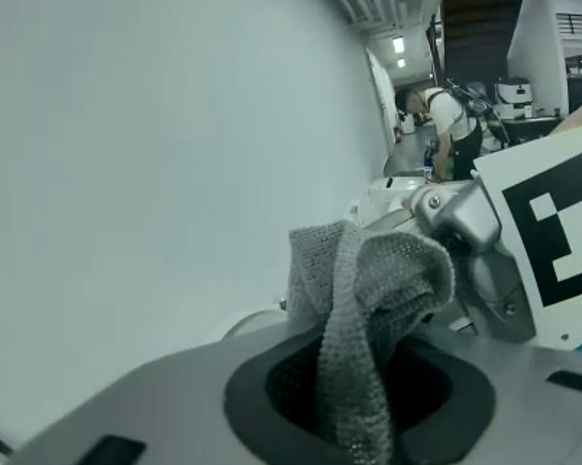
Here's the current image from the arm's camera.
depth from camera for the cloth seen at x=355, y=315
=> approximately 3.0 inches
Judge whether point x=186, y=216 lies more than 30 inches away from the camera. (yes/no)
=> no
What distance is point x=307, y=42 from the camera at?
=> approximately 44.7 inches
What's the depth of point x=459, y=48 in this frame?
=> approximately 75.3 inches
